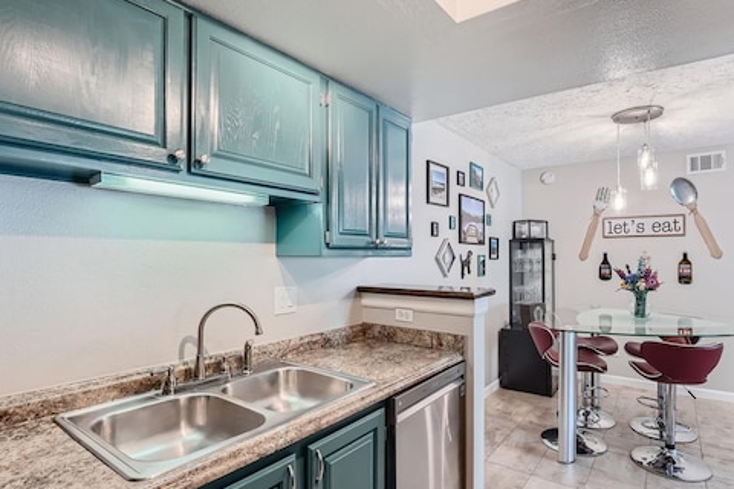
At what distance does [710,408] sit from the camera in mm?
3490

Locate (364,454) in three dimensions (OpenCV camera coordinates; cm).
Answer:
(0, 77, 145)

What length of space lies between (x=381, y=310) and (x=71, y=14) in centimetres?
178

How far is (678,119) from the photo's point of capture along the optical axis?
122 inches

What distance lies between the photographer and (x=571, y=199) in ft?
14.9

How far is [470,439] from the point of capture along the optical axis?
77.8 inches

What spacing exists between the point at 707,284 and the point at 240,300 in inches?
174

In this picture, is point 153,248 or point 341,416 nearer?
point 341,416

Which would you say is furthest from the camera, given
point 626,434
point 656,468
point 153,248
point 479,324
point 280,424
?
point 626,434

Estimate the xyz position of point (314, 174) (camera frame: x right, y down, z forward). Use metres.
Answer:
(-0.22, -0.30, 1.80)

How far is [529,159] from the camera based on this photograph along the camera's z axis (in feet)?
14.5

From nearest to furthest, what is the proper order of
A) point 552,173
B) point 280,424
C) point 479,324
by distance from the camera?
point 280,424
point 479,324
point 552,173

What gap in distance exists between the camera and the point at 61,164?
115 centimetres

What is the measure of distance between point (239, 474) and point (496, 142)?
3.55 meters

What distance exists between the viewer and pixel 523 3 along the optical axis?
1.35 meters

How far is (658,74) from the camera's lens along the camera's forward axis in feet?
7.70

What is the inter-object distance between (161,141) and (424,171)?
2177 millimetres

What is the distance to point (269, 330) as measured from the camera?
1.96 metres

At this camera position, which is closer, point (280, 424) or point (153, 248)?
point (280, 424)

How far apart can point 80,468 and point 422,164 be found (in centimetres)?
272

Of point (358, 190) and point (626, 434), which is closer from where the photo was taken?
point (358, 190)

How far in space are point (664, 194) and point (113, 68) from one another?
15.5 ft

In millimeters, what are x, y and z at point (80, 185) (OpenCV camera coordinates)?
(-932, -189, 1399)
